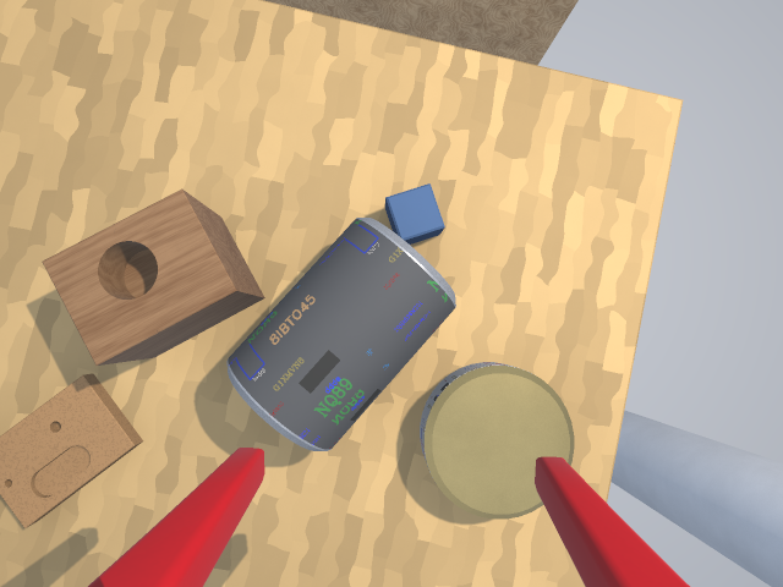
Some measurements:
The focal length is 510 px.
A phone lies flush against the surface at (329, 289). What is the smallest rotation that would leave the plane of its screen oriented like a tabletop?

30 degrees

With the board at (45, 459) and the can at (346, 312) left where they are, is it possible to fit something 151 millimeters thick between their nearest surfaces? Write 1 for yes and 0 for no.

0

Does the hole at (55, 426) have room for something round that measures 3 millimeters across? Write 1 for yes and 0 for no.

1

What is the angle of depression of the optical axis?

86 degrees

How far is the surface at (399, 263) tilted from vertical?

89 degrees

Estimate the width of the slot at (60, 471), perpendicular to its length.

16 millimeters

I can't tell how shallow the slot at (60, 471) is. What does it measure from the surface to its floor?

4 millimeters

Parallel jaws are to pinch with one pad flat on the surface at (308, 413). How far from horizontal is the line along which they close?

66 degrees

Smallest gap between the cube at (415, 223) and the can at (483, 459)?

83 millimeters

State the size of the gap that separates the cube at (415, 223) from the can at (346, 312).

5 millimeters

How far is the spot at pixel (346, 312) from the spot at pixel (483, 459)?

115 millimeters

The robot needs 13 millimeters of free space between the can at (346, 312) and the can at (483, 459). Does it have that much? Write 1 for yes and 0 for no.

1

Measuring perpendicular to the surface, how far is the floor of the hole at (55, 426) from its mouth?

6 millimeters

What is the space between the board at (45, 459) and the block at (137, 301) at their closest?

35 millimeters

